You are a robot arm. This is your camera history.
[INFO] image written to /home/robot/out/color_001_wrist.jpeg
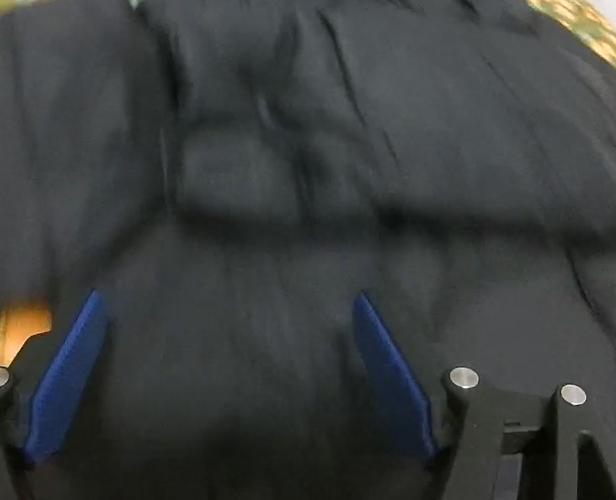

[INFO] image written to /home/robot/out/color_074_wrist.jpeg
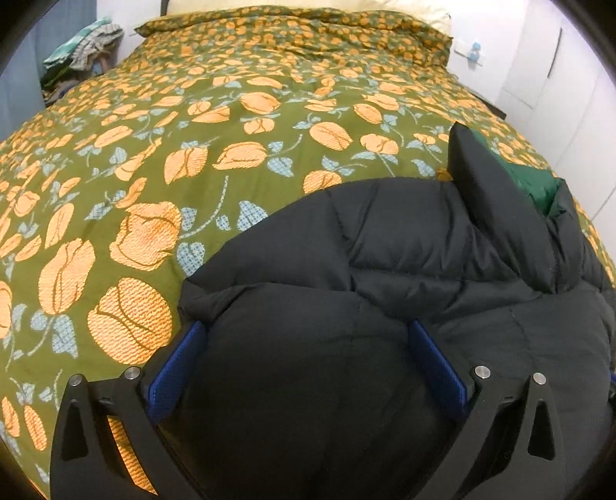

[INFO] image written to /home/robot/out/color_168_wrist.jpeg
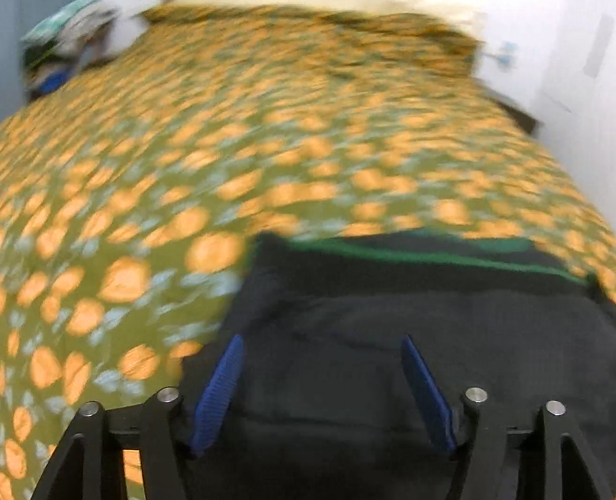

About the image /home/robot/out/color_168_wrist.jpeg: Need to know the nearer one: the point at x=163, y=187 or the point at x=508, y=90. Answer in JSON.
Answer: {"result": "point at x=163, y=187"}
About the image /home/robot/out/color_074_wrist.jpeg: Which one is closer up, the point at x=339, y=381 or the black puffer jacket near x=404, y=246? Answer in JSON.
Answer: {"result": "point at x=339, y=381"}
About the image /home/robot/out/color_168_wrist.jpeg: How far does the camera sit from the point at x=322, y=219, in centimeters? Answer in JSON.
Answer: {"result_cm": 31.6}
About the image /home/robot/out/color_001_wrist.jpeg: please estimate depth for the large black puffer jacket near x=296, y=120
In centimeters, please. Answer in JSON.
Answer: {"result_cm": 17.7}
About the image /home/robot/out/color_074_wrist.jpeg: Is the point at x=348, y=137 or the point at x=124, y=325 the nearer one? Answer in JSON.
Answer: {"result": "point at x=124, y=325"}
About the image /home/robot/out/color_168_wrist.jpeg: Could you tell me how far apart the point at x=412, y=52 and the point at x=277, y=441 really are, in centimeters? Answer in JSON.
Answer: {"result_cm": 142.7}
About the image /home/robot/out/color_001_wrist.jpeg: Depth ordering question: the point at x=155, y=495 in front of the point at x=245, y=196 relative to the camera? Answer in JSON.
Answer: {"result": true}
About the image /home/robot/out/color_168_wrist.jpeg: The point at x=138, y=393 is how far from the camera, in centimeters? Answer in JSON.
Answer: {"result_cm": 16.8}
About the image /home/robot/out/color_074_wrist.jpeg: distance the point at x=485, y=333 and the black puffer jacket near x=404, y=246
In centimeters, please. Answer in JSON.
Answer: {"result_cm": 6.4}
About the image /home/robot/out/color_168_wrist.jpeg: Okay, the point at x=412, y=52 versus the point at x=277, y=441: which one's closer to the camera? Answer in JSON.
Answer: {"result": "point at x=277, y=441"}
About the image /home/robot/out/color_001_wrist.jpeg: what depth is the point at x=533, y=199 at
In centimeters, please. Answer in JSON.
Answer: {"result_cm": 18.2}
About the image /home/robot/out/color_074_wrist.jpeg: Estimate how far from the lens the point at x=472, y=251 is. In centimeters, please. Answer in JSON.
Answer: {"result_cm": 10.4}
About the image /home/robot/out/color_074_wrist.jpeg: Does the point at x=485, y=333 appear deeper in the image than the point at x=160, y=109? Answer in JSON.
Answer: {"result": false}
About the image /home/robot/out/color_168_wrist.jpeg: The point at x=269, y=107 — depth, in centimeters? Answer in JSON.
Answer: {"result_cm": 52.9}
